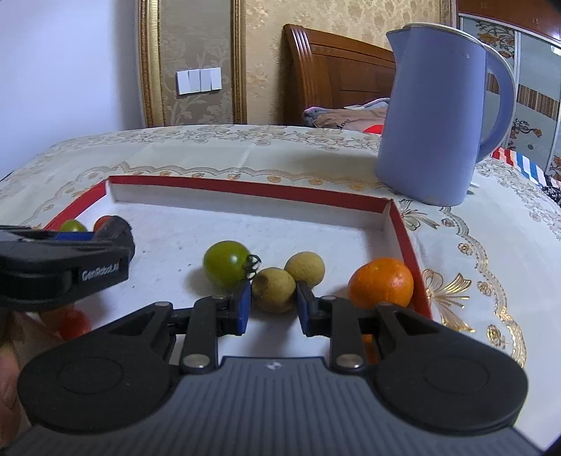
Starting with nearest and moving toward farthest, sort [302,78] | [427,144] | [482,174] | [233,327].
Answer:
1. [233,327]
2. [427,144]
3. [482,174]
4. [302,78]

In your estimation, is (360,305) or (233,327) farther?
(360,305)

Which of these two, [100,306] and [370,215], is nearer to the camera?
[100,306]

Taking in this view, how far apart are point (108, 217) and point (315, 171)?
26.8 centimetres

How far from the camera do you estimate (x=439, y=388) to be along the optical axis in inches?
1.59

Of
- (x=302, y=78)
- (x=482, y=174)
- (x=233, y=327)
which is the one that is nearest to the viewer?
(x=233, y=327)

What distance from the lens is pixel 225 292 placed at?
18.0cm

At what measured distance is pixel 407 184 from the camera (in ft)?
0.996

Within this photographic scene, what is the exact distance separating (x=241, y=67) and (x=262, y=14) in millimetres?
294

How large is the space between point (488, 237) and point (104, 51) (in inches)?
44.88

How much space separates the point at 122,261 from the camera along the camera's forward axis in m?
0.130

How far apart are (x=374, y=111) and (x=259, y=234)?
46.16 inches

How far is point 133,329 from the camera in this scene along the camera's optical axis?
73 millimetres

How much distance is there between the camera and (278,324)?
6.24 inches

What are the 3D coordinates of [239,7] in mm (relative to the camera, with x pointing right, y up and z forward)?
(-134, 829, 742)

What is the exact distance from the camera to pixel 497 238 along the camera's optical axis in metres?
0.230

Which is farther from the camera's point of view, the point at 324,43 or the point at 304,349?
the point at 324,43

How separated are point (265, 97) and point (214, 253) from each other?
3.538ft

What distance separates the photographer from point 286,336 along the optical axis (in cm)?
15.2

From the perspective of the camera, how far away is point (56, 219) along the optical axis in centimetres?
19.9

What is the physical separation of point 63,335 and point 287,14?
4.325 ft

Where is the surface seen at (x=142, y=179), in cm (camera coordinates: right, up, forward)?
(-14.5, 4.8, 26.1)

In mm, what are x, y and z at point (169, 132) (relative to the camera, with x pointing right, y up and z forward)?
(-236, 206, 534)
